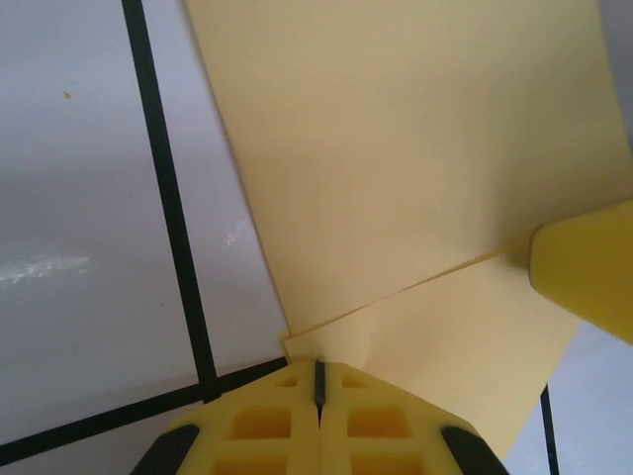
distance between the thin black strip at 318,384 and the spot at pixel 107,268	4.9 centimetres
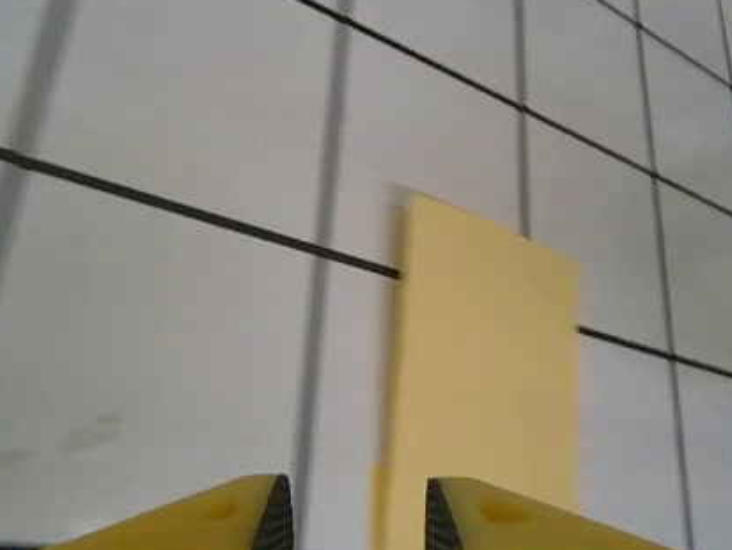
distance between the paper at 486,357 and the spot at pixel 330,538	9.4 centimetres
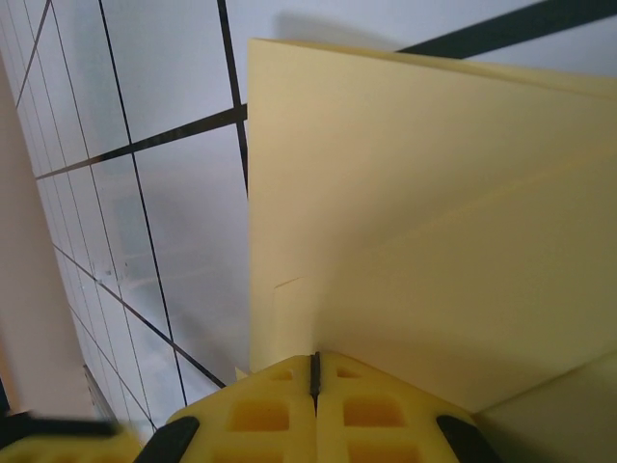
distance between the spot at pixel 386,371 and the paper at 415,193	3.8 centimetres
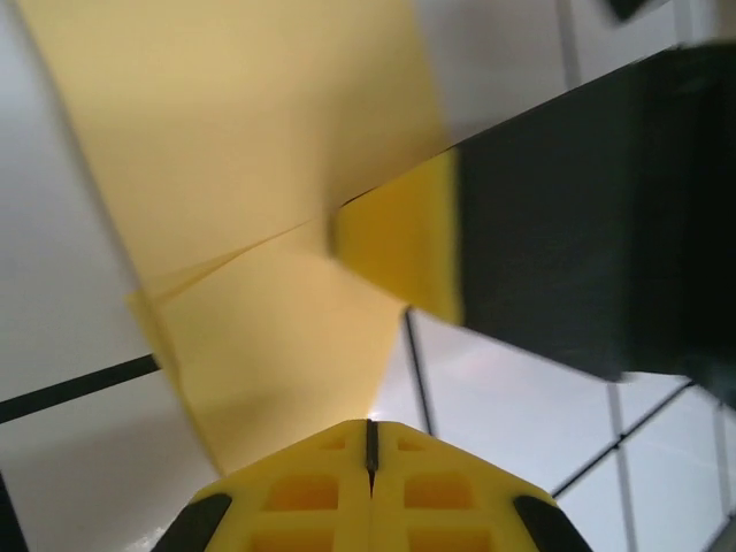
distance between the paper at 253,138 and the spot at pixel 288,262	3.1 centimetres
